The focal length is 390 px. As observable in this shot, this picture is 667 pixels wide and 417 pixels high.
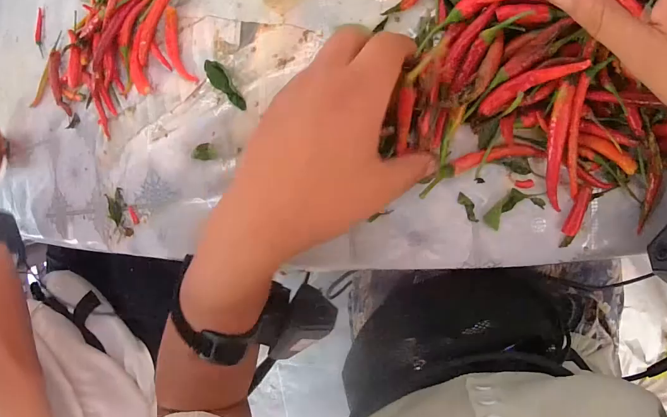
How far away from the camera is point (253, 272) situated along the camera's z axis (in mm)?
186

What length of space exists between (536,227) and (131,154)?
1.083ft

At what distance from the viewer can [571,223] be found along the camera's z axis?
0.715ft

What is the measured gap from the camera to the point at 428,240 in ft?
0.83

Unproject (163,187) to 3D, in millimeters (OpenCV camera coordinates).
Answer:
(-144, -15, 305)

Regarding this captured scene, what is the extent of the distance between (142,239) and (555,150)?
33.3 centimetres

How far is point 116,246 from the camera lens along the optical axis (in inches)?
13.18

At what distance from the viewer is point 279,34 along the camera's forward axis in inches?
10.24

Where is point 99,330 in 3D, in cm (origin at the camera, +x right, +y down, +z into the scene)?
(-37.6, 20.3, 51.9)

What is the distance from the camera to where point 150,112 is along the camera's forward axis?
301mm

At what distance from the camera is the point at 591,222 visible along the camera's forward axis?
218 mm

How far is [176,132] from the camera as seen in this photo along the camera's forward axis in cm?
29.2

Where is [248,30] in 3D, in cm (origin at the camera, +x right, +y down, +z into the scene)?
(-6.7, -13.2, 26.6)

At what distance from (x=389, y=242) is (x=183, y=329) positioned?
14.6cm

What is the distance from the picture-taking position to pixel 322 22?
249 mm
